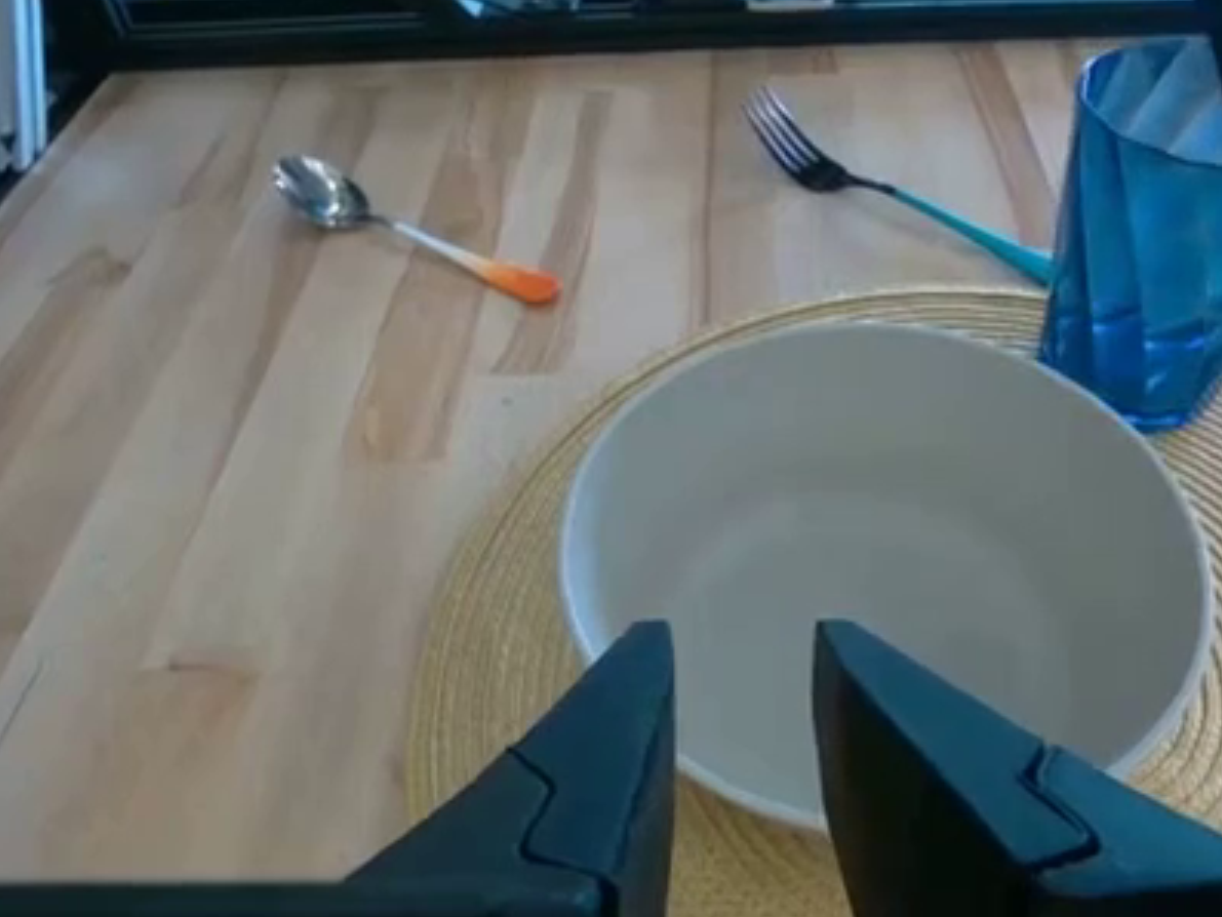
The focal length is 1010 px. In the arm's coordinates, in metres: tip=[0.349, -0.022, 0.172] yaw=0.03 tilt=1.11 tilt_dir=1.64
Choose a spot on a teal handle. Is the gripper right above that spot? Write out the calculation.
Teal handle: at (992, 238)
Going straight down, the gripper lands: below the image
Gap right in the image ~ 0.119 m
Gap up in the image ~ 0.330 m
Image right, in the arm's axes = (cos(yaw), sin(yaw)) = (cos(0.03), sin(0.03)) = (1.000, 0.030)
Image up, in the arm's axes = (-sin(yaw), cos(yaw)) = (-0.030, 1.000)
Move = gap right * image right + gap up * image up = 0.119 * (1.000, 0.030) + 0.330 * (-0.030, 1.000) = (0.109, 0.334) m
Target = tip + move = (0.349, -0.022) + (0.109, 0.334) = (0.458, 0.312) m
Distance to move = sqrt(0.109**2 + 0.334**2) = 0.351 m
Lined up (within 0.02 m)? 0.351 >= 0.02, so no
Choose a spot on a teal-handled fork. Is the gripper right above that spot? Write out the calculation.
Teal-handled fork: at (807, 161)
Going straight down, the gripper lands: below the image
Gap right in the image ~ 0.044 m
Gap up in the image ~ 0.401 m
Image right, in the arm's axes = (cos(yaw), sin(yaw)) = (cos(0.03), sin(0.03)) = (1.000, 0.030)
Image up, in the arm's axes = (-sin(yaw), cos(yaw)) = (-0.030, 1.000)
Move = gap right * image right + gap up * image up = 0.044 * (1.000, 0.030) + 0.401 * (-0.030, 1.000) = (0.032, 0.402) m
Target = tip + move = (0.349, -0.022) + (0.032, 0.402) = (0.381, 0.380) m
Distance to move = sqrt(0.032**2 + 0.402**2) = 0.403 m
Lined up (within 0.02 m)? 0.403 >= 0.02, so no
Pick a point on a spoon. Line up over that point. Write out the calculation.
Spoon: at (315, 186)
Going straight down, the gripper lands: below the image
Gap right in the image ~ -0.193 m
Gap up in the image ~ 0.379 m
Image right, in the arm's axes = (cos(yaw), sin(yaw)) = (cos(0.03), sin(0.03)) = (1.000, 0.030)
Image up, in the arm's axes = (-sin(yaw), cos(yaw)) = (-0.030, 1.000)
Move = gap right * image right + gap up * image up = -0.193 * (1.000, 0.030) + 0.379 * (-0.030, 1.000) = (-0.204, 0.373) m
Target = tip + move = (0.349, -0.022) + (-0.204, 0.373) = (0.145, 0.351) m
Distance to move = sqrt((-0.204)**2 + 0.373**2) = 0.425 m
Already lined up (within 0.02 m)? 0.425 >= 0.02, so no
